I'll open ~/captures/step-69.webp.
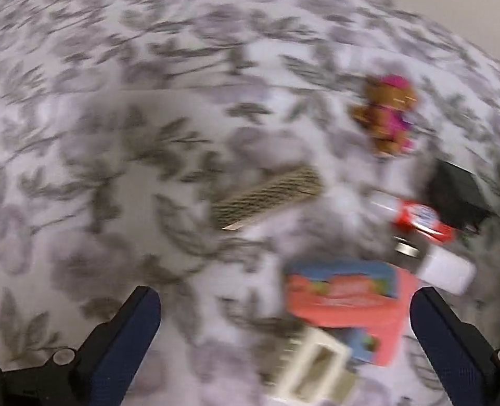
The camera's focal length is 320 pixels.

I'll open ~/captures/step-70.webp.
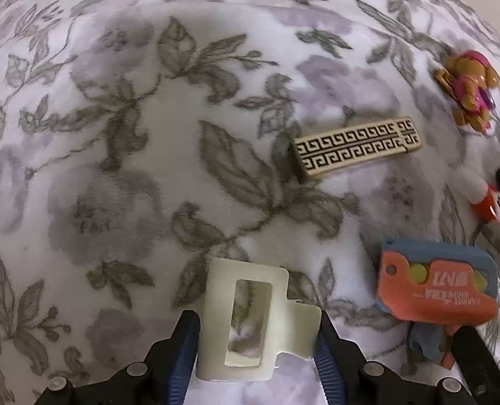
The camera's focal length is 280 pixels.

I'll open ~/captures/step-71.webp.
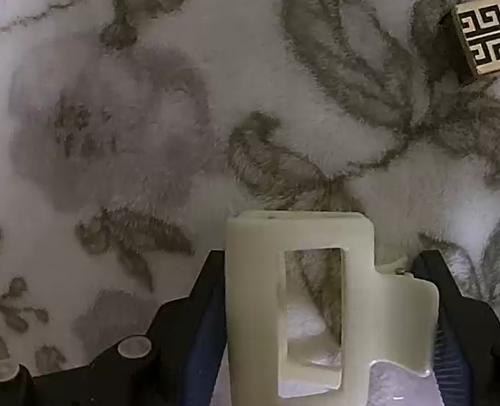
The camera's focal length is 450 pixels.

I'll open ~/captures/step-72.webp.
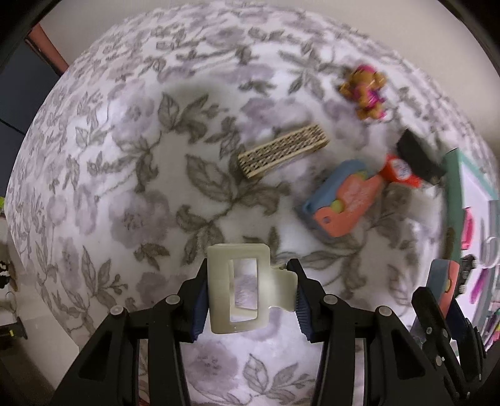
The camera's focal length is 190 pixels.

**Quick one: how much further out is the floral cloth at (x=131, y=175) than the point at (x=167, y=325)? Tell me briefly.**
About 3.9 inches.

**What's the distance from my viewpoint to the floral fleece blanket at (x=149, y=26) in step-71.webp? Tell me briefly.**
Close to 4.9 inches.

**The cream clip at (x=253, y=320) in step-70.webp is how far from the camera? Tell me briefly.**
Maybe 4.9 inches.

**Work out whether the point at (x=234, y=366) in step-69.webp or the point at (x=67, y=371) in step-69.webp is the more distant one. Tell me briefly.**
the point at (x=234, y=366) in step-69.webp

